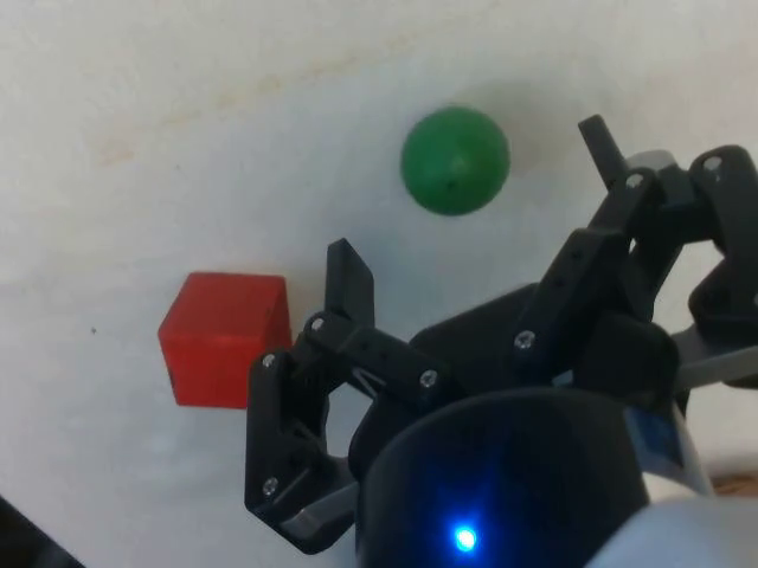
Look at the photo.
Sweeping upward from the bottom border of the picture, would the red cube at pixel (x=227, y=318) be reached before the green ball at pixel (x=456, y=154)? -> Yes
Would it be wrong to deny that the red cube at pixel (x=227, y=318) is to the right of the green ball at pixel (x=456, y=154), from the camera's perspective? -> No
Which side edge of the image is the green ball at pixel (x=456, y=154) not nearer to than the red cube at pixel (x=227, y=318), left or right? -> Left
